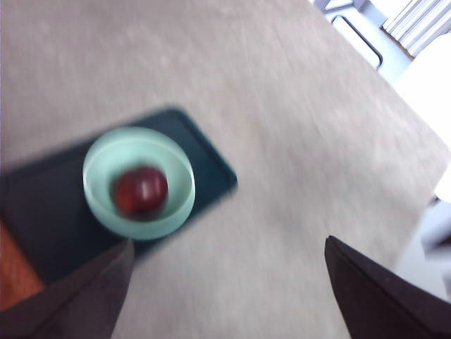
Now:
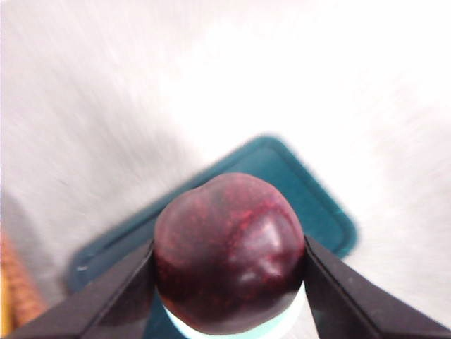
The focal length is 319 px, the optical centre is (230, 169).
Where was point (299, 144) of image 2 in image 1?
[197, 119]
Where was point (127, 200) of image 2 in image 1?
[53, 140]
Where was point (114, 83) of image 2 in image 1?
[44, 51]
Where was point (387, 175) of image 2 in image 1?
[257, 147]
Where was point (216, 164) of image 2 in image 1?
[131, 124]
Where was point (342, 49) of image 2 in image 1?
[231, 62]
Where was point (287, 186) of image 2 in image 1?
[186, 146]
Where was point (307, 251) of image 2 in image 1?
on the gripper
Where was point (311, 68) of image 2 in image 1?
[208, 70]
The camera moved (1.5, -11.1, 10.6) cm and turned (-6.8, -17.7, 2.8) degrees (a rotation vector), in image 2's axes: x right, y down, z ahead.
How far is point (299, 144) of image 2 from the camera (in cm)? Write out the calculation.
In image 1: (197, 119)
Lens distortion: small
With the camera's turn undone = (197, 119) rotated by (6.8, 17.7, -2.8) degrees = (294, 77)
Parallax in y = 77 − 144 = -67 px
Pixels from centre = 77 − 169 = -92 px
Depth = (focal length × move down − pixels from centre × move ahead) / parallax = (319 × (-11.1) − (-92) × 10.6) / (-67) = (-3540.9 − (-975.2)) / (-67) = -2565.7 / (-67) = 38.3 cm
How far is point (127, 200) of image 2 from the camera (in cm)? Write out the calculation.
In image 1: (53, 140)
Lens distortion: small
With the camera's turn undone = (53, 140) rotated by (6.8, 17.7, -2.8) degrees = (163, 112)
Parallax in y = 112 − 200 = -88 px
Pixels from centre = 112 − 169 = -57 px
Depth = (focal length × move down − pixels from centre × move ahead) / parallax = (319 × (-11.1) − (-57) × 10.6) / (-88) = (-3540.9 − (-604.2)) / (-88) = -2936.7 / (-88) = 33.4 cm
